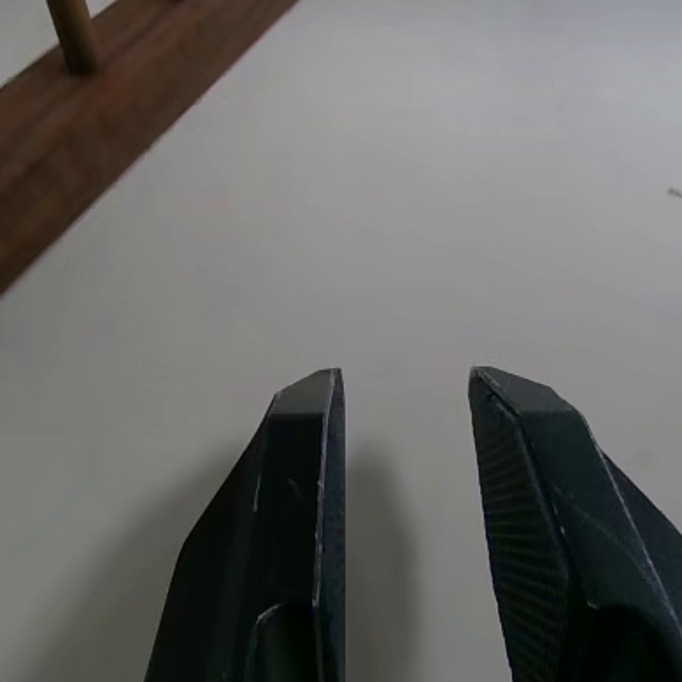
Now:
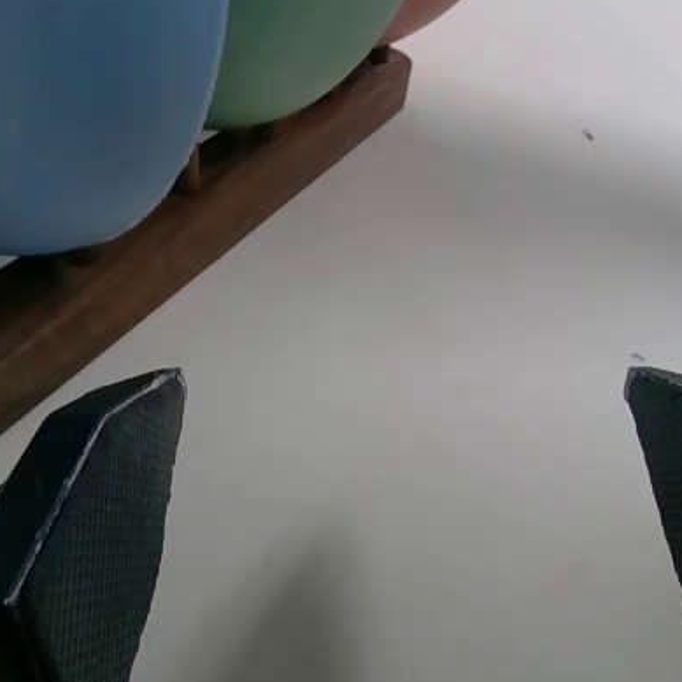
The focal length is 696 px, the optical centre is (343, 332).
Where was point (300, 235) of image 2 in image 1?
[242, 108]
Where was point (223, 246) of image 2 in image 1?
[147, 133]
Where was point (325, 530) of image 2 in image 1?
hidden
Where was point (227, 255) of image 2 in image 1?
[154, 143]
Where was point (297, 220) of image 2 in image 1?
[236, 90]
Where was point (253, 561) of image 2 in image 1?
hidden
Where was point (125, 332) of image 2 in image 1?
[36, 253]
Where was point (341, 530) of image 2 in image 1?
hidden
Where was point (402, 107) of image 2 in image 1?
out of view
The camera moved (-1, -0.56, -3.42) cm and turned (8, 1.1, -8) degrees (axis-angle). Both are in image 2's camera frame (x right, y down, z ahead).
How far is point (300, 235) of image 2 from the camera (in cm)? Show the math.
Same point in image 1: (242, 108)
Lens distortion: small
Without the rotation = (242, 108) rotated by (-8, -1.1, 8) degrees = (257, 198)
Shift in x = 257 − 300 = -43 px
Pixels from centre = 257 − 343 = -86 px
Depth = (focal length × move right − pixels from centre × move ahead) ÷ shift = (696 × (-1) − (-86) × (-3.42)) ÷ (-43) = (-696 − 294.12) ÷ (-43) = -990.12 ÷ (-43) = 23.0 cm
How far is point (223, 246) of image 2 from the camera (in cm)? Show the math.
Same point in image 1: (147, 133)
Lens distortion: small
Without the rotation = (147, 133) rotated by (-8, -1.1, 8) degrees = (161, 208)
Shift in x = 161 − 223 = -62 px
Pixels from centre = 161 − 343 = -182 px
Depth = (focal length × move right − pixels from centre × move ahead) ÷ shift = (696 × (-1) − (-182) × (-3.42)) ÷ (-62) = (-696 − 622.44) ÷ (-62) = -1318.44 ÷ (-62) = 21.3 cm
